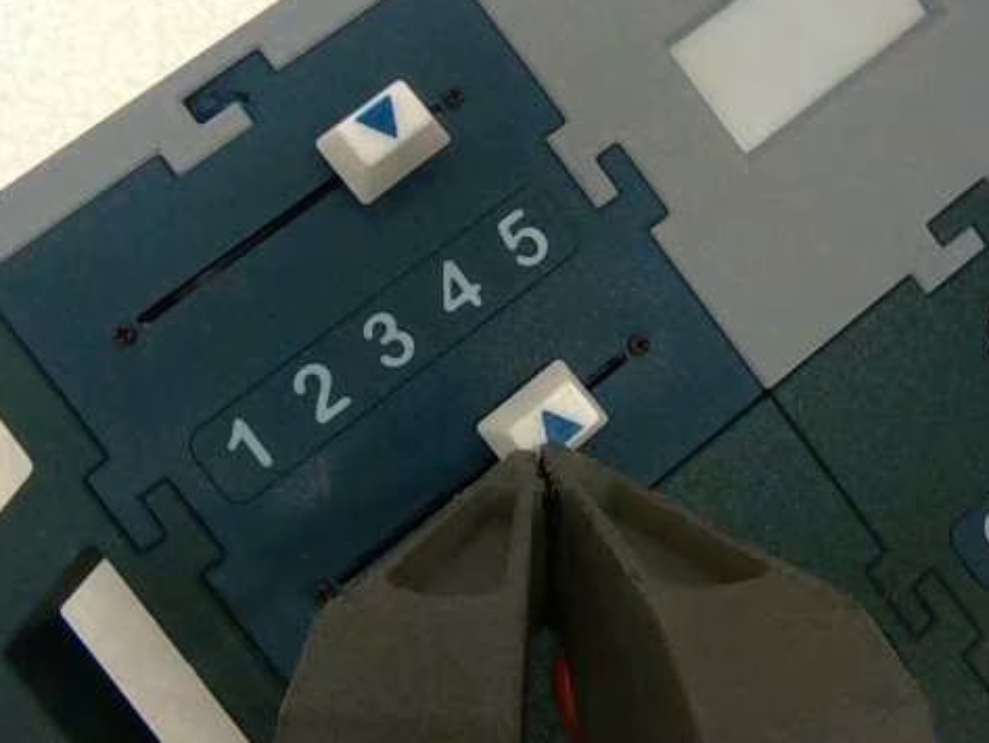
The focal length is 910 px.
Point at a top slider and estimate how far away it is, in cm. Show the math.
Pixel: (383, 143)
Endpoints: (338, 175), (428, 107)
Apparent span = sqrt((428 - 338)**2 + (175 - 107)**2) = 113 px
Physical span ~ 1.9 cm
Depth = focal length * physical span / apparent span = 910 * 1.9 / 113 = 15.3 cm
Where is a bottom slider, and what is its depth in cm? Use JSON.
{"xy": [546, 413], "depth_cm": 15.6}
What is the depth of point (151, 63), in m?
0.162
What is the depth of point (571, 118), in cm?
16.6
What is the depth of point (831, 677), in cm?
7.2
